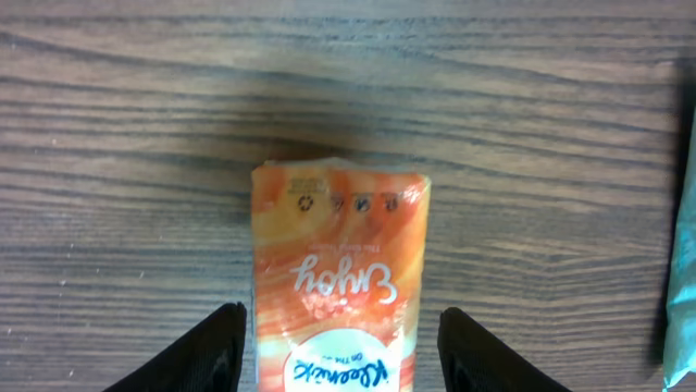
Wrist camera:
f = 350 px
> Looking at this photo, what's the depth of point column 21, row 246? I need it in cm. Roughly is fine. Tell me briefly.
Close to 12cm.
> Distance from camera: which is greater, point column 450, row 366 or point column 520, row 23? Answer in a sentence.
Point column 520, row 23 is deeper.
> Depth of point column 99, row 246 from the viewer? I need it in cm. Roughly is fine. Answer in a sentence.
I'd estimate 12cm.
> Quick one: point column 414, row 227 or point column 166, row 308, which is farther out from the camera? Tell me briefly.
Point column 166, row 308, by depth.
> how far point column 21, row 246 from point column 414, row 227
I need it in cm. Roughly is fine. Answer in a sentence.
I get 14cm.
> From the camera, how far is point column 276, row 279? I need it in cm. Roughly is fine. Tell me briefly.
Somewhere near 10cm.
